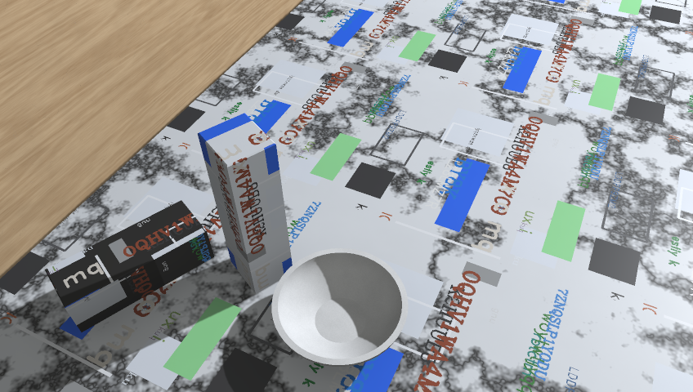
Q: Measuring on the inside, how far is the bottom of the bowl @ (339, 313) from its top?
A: 2.3 centimetres
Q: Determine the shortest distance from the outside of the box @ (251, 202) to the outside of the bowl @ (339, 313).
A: 1.0 centimetres
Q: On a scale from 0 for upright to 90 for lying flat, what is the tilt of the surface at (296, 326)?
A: 53°
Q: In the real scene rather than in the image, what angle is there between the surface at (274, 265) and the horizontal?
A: 90°
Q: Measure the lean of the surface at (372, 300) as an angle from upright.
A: 59°
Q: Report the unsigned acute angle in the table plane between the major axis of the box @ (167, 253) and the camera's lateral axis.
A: 38°
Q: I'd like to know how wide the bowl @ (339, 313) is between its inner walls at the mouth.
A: 8.4 centimetres
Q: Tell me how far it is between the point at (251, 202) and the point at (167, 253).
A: 9.4 centimetres
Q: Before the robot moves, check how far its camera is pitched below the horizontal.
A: 47°
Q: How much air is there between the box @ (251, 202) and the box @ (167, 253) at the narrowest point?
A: 1.4 centimetres
